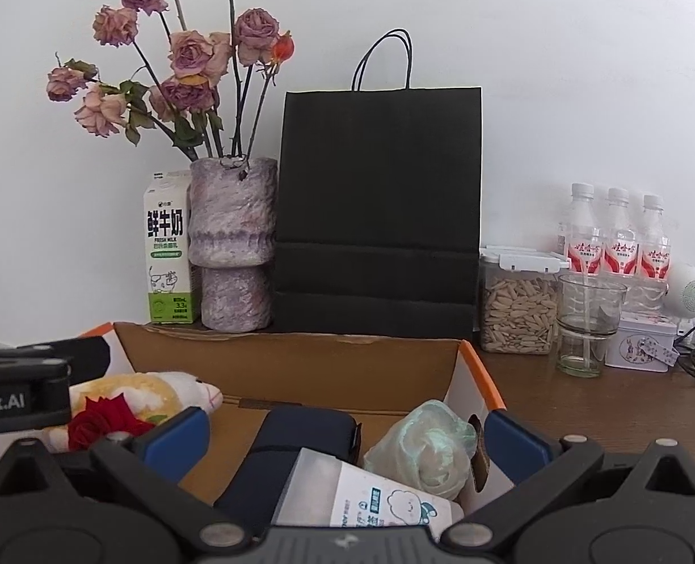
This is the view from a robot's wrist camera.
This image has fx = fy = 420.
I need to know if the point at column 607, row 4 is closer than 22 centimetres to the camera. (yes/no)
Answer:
no
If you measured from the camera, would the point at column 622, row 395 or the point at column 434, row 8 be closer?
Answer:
point at column 622, row 395
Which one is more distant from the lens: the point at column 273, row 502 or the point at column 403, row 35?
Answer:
point at column 403, row 35
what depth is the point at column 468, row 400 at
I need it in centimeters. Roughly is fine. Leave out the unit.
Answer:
28
